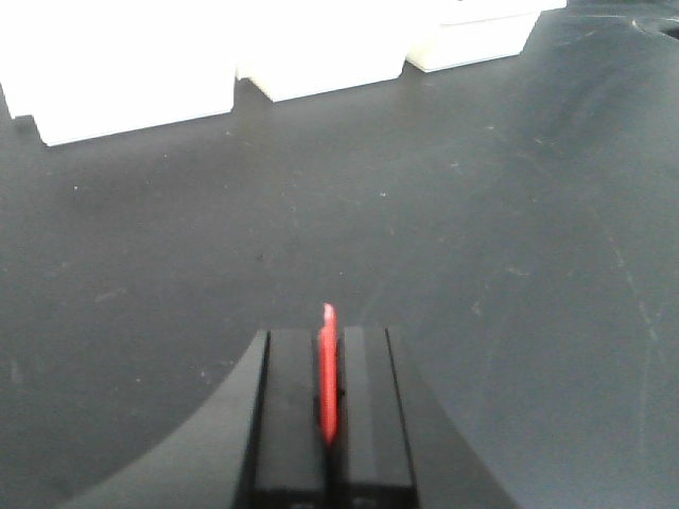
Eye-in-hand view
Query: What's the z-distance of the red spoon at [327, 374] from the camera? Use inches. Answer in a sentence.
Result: From the lens, the red spoon at [327, 374] is about 3.8 inches away.
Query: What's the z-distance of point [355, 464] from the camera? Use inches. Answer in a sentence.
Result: From the lens, point [355, 464] is about 3.0 inches away.
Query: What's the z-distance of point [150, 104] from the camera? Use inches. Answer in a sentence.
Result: From the lens, point [150, 104] is about 13.5 inches away.
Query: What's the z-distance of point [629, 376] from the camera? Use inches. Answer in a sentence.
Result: From the lens, point [629, 376] is about 9.6 inches away.
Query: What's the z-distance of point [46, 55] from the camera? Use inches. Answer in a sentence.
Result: From the lens, point [46, 55] is about 11.4 inches away.
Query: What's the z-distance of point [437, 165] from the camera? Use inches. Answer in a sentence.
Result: From the lens, point [437, 165] is about 14.5 inches away.
